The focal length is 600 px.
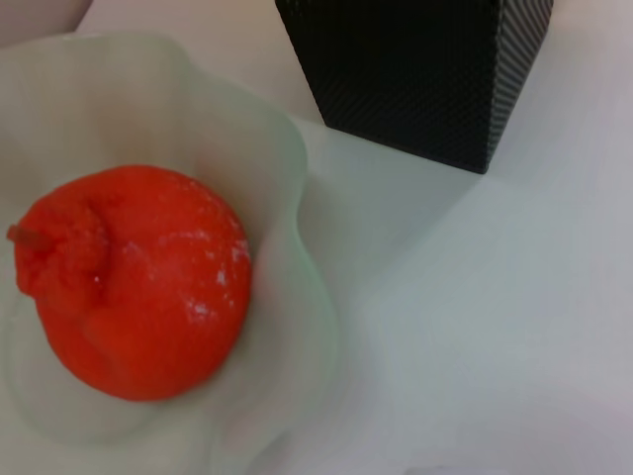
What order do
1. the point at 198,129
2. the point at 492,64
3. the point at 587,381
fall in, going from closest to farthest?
the point at 492,64 < the point at 587,381 < the point at 198,129

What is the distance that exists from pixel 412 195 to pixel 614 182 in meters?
0.073

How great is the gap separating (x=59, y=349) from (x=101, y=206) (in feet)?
0.182

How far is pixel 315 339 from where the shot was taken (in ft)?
0.646

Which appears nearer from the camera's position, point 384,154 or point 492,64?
point 492,64

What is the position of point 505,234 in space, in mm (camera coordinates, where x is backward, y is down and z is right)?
(-227, -2, 73)

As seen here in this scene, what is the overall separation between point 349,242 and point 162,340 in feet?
0.272

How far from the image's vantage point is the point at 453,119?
206mm

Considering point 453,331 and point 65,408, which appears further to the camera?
point 65,408

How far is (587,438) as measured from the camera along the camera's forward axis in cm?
19.8

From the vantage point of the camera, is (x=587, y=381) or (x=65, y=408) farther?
(x=65, y=408)

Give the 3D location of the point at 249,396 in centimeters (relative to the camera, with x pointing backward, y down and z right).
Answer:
(-22.2, 5.8, -2.2)

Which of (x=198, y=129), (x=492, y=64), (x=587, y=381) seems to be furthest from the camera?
(x=198, y=129)

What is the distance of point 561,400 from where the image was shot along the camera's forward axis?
20.4 centimetres

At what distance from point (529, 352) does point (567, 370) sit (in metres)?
0.013

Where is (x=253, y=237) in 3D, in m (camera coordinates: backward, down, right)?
(-0.231, -0.001, -0.022)

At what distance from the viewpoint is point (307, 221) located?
9.81 inches

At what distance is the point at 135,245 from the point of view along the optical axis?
0.659ft

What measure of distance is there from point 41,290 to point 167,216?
47mm

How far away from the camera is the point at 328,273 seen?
0.239m

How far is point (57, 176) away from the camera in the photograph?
267mm

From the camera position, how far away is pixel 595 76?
23.9cm
